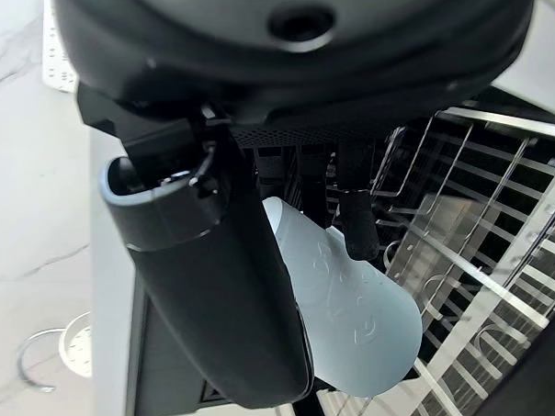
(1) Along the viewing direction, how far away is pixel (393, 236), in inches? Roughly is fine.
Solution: 15
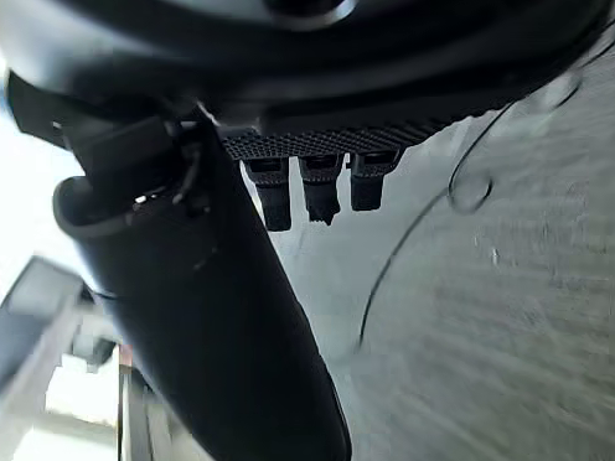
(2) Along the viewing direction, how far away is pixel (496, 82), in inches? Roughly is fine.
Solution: 2
